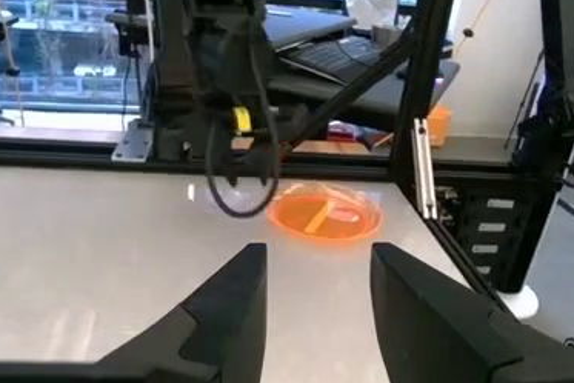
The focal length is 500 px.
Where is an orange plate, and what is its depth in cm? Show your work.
Pixel: (330, 214)
Edge pixels: (272, 205), (380, 220)
Apparent size = √((380 - 272)² + (220 - 205)²) = 109 px
Actual size ≈ 14.6 cm
Distance from the camera = focal length × actual size / apparent size = 500 × 14.6 / 109 = 67.0 cm
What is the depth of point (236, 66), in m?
0.489
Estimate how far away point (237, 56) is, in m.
0.485
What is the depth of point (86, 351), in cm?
41.8
